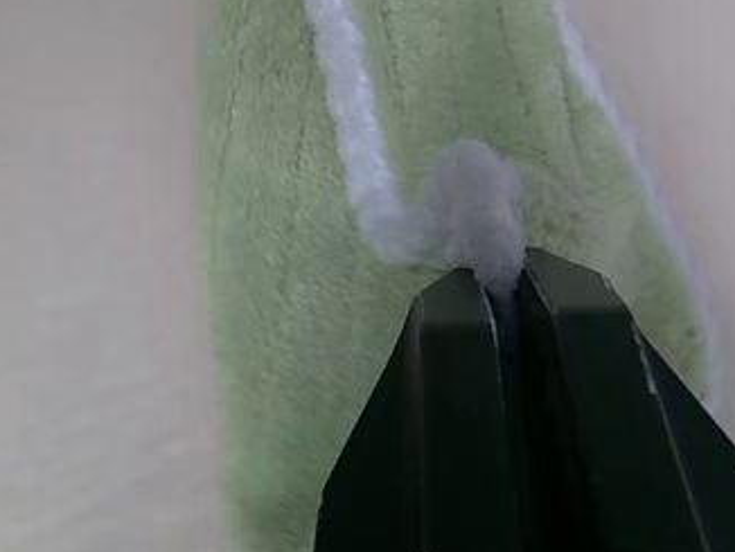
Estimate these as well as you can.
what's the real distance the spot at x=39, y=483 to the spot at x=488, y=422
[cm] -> 11.1
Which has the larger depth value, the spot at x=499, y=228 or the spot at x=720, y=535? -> spot at x=499, y=228
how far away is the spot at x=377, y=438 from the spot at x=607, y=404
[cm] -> 1.8
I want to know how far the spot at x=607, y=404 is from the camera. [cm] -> 6.6
